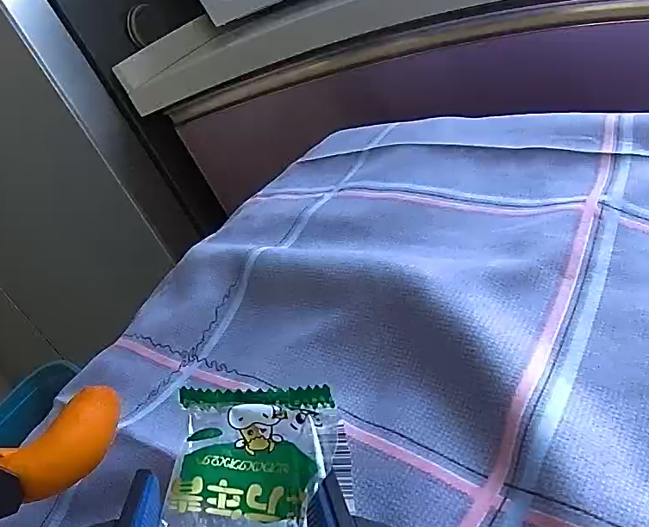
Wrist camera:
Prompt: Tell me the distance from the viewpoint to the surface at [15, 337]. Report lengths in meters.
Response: about 1.119 m

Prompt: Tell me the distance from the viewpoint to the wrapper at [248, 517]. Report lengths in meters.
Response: about 0.110 m

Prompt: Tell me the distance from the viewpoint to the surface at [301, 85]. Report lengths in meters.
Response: about 0.615 m

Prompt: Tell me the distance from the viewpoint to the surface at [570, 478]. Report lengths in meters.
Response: about 0.139 m

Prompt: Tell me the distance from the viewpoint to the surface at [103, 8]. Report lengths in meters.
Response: about 0.681 m

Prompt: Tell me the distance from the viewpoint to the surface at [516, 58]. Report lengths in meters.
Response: about 0.506 m

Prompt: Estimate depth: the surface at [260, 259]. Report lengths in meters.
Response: about 0.290 m

